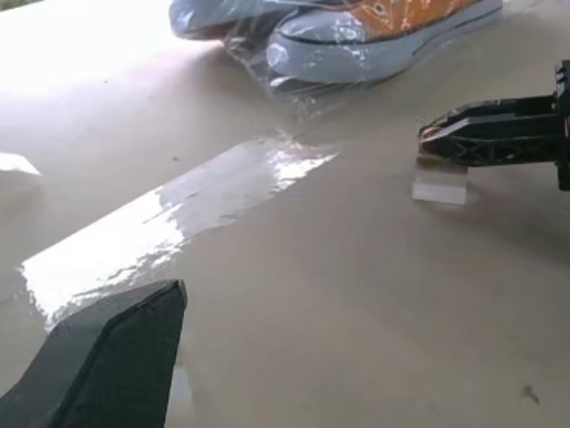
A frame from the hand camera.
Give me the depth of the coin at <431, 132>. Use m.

approx. 0.317 m

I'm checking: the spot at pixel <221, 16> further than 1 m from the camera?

no

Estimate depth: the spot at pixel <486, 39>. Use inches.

approx. 18.8 in

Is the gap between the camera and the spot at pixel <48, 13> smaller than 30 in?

yes

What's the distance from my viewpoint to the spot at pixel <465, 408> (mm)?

approx. 198 mm

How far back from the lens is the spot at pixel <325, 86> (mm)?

approx. 419 mm

